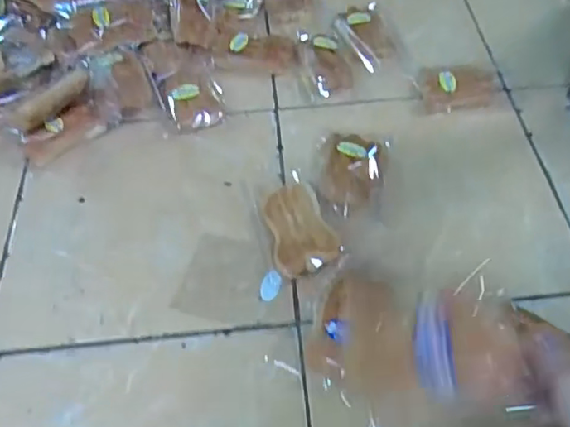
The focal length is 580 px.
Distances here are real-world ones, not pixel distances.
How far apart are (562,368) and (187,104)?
2.459 feet

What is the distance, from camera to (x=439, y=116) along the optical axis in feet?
3.252

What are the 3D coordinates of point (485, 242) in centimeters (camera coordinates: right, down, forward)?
(28.1, 4.0, 80.3)

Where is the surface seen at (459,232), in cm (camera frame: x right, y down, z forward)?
(24.2, 2.7, 79.7)

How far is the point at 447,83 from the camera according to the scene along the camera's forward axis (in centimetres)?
99.4

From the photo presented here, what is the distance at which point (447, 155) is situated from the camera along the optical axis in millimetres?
933

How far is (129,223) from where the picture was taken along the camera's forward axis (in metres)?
0.882

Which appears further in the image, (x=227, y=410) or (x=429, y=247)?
(x=429, y=247)

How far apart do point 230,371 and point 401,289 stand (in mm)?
238

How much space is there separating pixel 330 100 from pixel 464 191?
298 mm

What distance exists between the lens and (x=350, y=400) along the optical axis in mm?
688

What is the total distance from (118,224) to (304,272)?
297mm

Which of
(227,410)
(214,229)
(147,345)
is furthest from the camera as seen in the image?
(214,229)

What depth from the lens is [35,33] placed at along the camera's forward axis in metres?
1.090

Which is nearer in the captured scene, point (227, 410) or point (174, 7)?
point (227, 410)

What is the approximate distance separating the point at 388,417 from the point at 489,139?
51.4 centimetres

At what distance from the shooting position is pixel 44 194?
3.041 ft

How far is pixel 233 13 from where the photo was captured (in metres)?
1.154

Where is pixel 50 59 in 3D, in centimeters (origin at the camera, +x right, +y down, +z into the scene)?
(-42.4, -27.9, 107.4)

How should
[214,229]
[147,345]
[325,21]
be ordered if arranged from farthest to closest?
[325,21], [214,229], [147,345]

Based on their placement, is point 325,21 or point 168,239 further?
point 325,21

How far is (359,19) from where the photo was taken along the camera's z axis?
1.140 meters

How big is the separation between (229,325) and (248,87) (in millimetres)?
488
